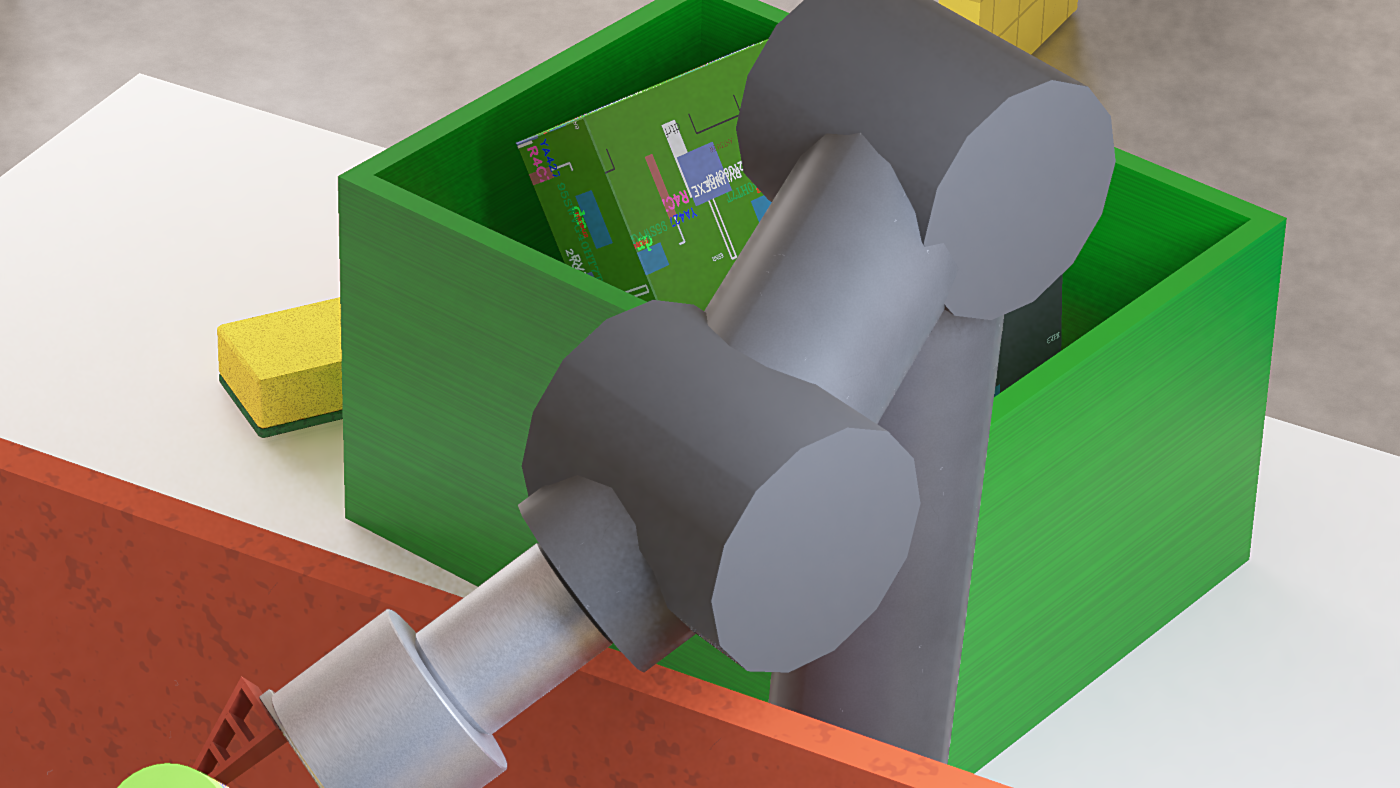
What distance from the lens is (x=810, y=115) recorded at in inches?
75.91

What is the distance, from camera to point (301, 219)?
2.824 metres

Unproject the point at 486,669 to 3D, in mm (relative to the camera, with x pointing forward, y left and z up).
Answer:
(1834, 85, -109)

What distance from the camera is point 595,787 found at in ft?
6.403

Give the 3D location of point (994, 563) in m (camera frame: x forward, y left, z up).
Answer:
(2.312, -0.147, -0.085)

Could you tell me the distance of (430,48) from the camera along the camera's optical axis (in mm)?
4369

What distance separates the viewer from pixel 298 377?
102.80 inches

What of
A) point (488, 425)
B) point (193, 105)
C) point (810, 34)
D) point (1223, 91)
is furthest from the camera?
point (1223, 91)

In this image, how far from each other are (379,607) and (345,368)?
553mm

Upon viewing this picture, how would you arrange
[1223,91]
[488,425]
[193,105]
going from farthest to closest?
[1223,91], [193,105], [488,425]

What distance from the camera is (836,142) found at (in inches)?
75.34

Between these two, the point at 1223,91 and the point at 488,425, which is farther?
the point at 1223,91

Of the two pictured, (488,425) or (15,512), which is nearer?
(15,512)

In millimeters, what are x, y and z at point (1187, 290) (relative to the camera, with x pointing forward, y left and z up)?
(2367, -250, 53)

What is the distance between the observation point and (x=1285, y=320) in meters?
4.003

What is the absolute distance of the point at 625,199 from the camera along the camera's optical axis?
95.78 inches

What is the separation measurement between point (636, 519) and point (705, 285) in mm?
656

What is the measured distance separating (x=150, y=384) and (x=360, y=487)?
0.192 meters

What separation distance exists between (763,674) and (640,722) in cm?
46.8

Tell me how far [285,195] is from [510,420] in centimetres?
46.5

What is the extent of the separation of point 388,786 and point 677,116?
0.726 m

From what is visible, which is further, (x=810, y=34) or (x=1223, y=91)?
(x=1223, y=91)

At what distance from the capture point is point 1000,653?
2.354m
